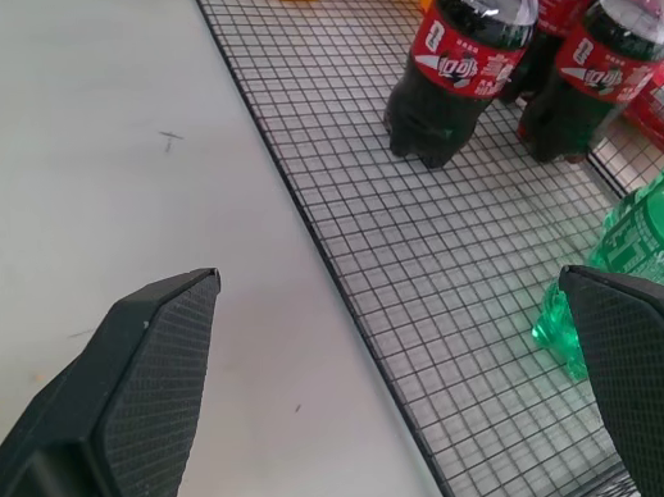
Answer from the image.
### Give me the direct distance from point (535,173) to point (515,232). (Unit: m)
Approximately 0.073 m

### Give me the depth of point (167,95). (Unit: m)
Approximately 0.321 m

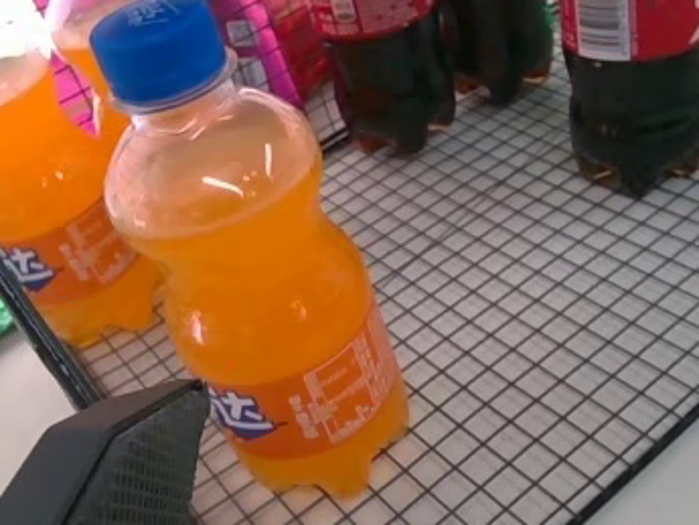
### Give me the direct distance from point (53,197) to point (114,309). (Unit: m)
Approximately 0.058 m

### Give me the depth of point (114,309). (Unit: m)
Approximately 0.352 m

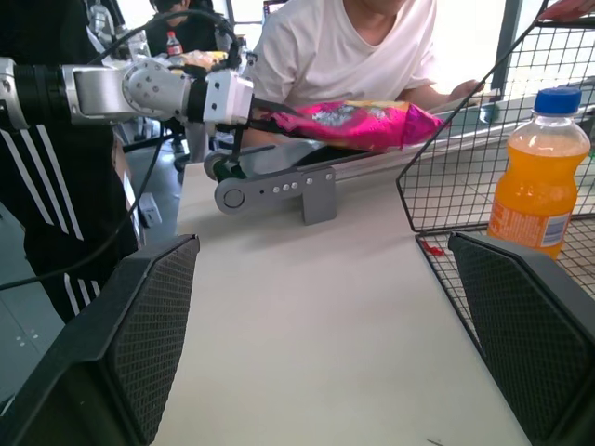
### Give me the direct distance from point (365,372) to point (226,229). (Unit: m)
Approximately 0.262 m

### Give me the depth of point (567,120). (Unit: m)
Approximately 0.272 m

